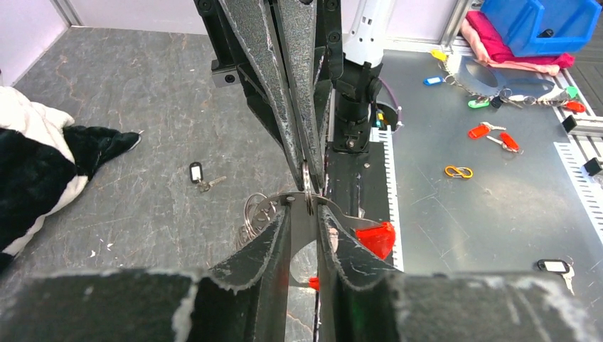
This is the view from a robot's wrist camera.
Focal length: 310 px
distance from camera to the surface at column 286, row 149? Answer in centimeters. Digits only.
13.1
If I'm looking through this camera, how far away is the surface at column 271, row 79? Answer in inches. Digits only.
5.0
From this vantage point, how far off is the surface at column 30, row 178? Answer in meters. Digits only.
0.427
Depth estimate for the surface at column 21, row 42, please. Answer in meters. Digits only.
0.723
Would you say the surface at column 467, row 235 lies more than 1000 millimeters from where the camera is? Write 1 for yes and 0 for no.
0
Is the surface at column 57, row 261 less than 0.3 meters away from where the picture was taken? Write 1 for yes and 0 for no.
0
